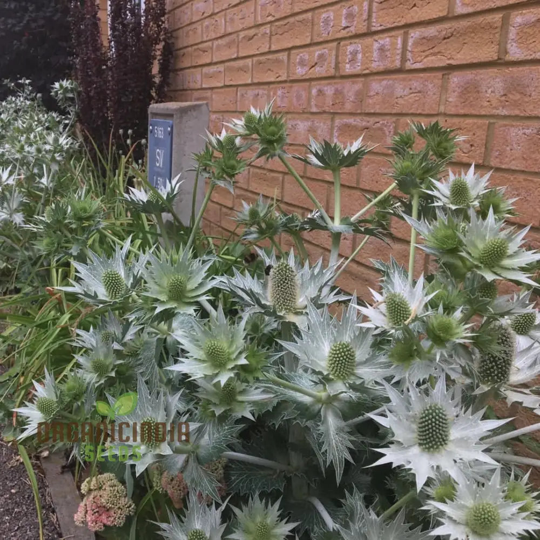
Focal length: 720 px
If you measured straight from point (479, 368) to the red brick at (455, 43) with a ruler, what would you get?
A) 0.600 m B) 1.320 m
A
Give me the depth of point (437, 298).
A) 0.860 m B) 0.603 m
A
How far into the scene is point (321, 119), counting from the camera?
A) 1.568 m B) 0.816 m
A
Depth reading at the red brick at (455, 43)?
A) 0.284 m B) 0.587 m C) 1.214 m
C
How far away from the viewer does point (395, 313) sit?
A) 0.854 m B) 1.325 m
A
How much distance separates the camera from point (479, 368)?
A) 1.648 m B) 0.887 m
B
